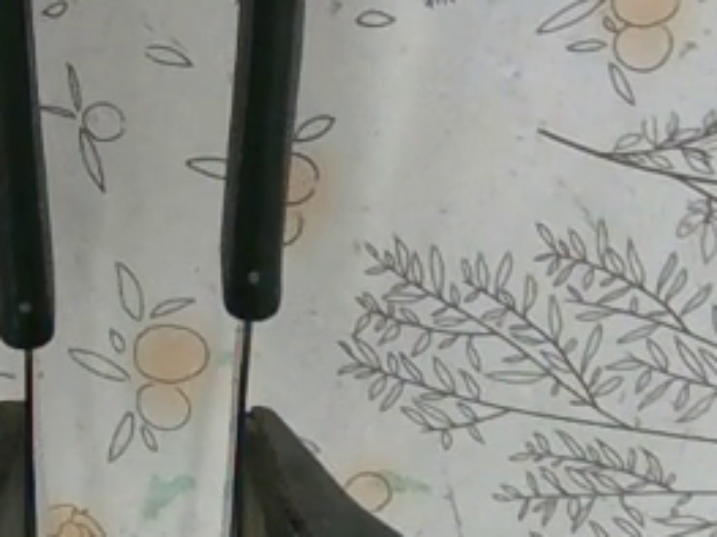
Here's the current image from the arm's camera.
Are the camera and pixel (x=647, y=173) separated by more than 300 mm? No.
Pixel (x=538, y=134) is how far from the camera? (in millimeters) 197 mm.
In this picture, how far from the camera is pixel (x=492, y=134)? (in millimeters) 196 mm.
